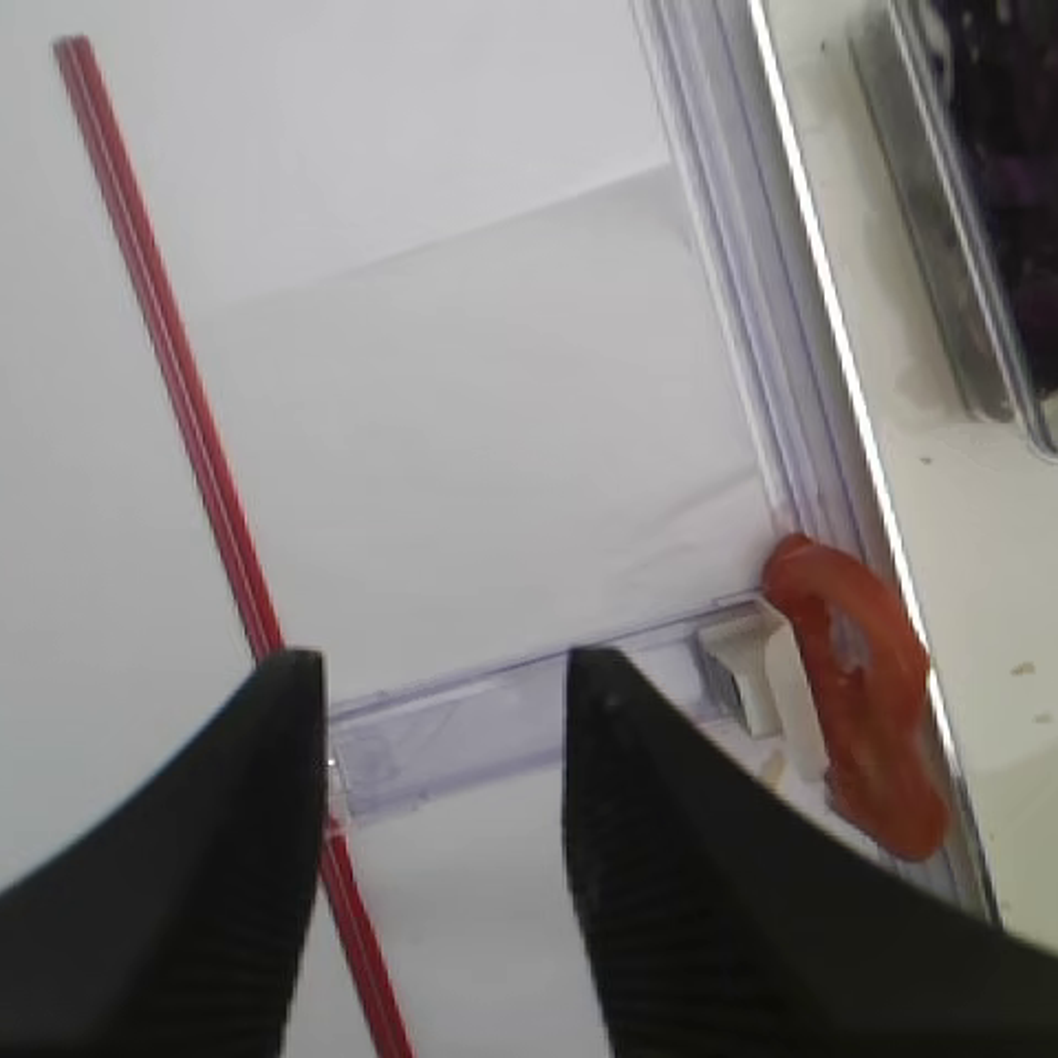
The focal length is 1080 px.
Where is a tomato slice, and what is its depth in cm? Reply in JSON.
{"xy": [869, 706], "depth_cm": 29.2}
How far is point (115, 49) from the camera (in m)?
0.315
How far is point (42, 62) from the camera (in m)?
0.316
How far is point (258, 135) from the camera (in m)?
0.315
